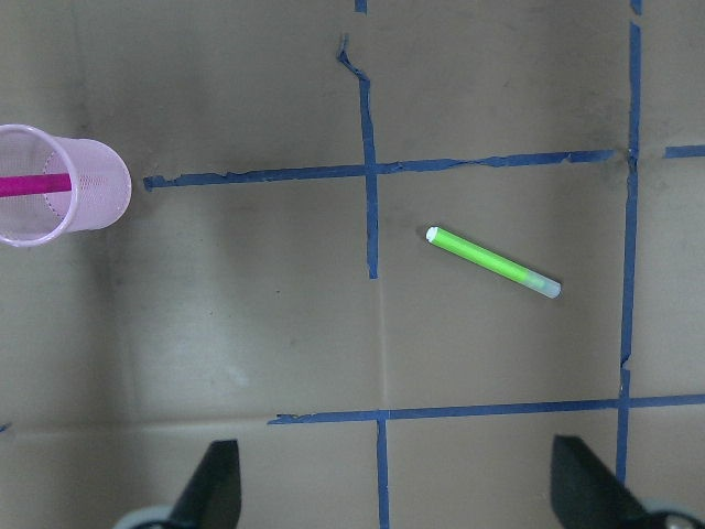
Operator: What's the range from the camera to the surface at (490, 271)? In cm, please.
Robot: 47.9 cm
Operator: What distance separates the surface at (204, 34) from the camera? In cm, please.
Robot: 44.8 cm
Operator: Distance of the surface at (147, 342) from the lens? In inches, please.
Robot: 19.5 in
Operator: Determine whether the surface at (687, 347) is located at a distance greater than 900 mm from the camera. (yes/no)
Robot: No
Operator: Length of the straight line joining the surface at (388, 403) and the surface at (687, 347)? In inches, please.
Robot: 11.6 in
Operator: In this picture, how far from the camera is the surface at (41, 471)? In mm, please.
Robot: 518 mm
